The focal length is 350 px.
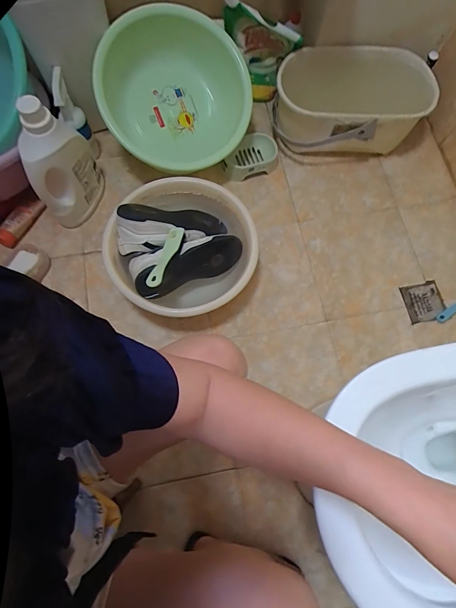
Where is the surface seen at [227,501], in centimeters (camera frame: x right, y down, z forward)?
(-0.2, 42.8, 76.3)

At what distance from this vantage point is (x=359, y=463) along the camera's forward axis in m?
0.284

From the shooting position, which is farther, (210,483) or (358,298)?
(358,298)

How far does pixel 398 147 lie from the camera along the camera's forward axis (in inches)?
41.59

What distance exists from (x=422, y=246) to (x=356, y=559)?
2.653 feet

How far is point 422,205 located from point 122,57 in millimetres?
848

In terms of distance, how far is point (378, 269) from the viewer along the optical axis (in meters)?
0.944

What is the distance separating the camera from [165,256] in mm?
725

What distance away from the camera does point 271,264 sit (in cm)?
94.9

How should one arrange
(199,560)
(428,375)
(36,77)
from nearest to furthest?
(199,560)
(428,375)
(36,77)

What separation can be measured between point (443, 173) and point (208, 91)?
704mm

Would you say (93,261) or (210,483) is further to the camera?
(93,261)

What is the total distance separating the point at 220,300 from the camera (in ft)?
2.509

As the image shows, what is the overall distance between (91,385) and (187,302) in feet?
1.897

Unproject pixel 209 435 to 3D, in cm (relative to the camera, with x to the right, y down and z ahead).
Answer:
(-1.8, 12.6, 33.8)

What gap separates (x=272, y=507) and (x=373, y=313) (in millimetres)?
525

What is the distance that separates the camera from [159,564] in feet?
1.402

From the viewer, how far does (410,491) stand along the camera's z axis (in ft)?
0.864

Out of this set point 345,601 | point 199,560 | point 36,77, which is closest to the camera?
point 199,560

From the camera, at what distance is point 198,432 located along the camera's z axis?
1.125ft

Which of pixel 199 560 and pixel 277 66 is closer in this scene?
pixel 199 560

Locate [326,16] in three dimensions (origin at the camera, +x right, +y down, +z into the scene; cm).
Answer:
(24.1, -70.5, 86.5)

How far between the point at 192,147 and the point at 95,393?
813 mm
